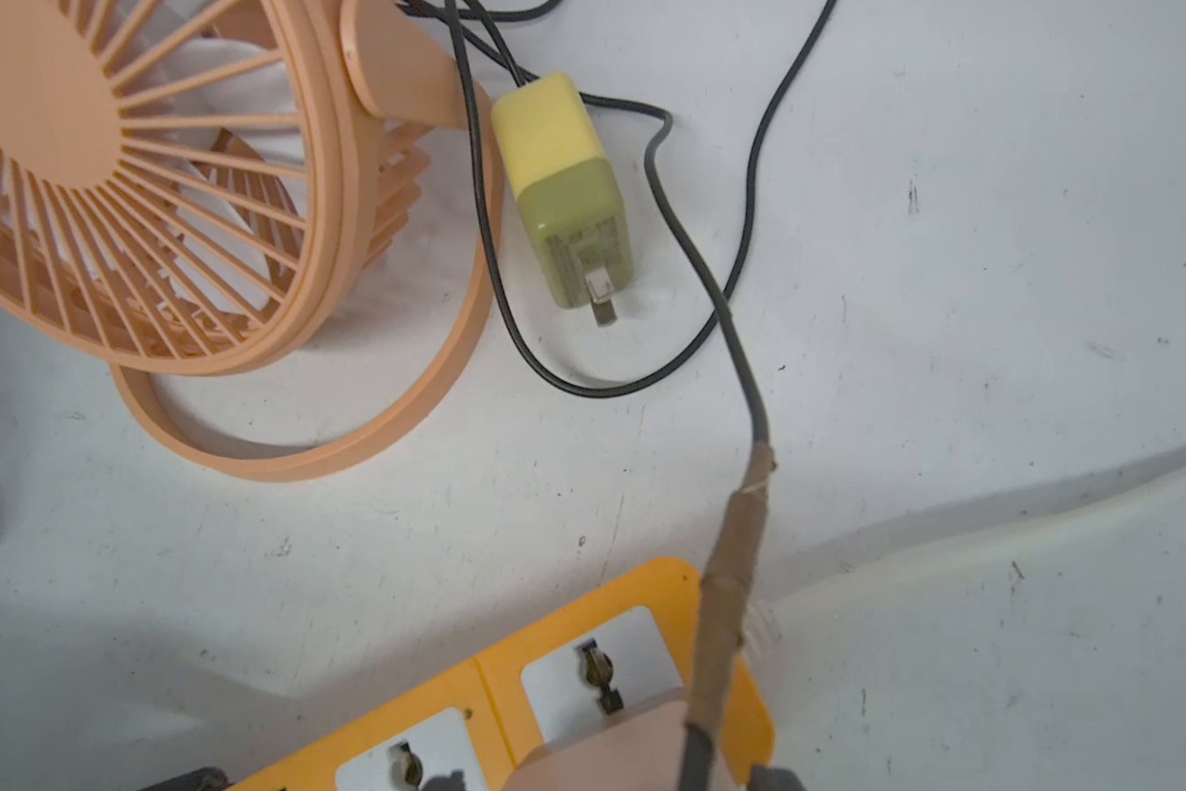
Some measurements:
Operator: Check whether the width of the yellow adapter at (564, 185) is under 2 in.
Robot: yes
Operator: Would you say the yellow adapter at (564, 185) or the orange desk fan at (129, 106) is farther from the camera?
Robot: the yellow adapter
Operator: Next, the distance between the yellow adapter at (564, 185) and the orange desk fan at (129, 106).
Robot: ~9.6 cm
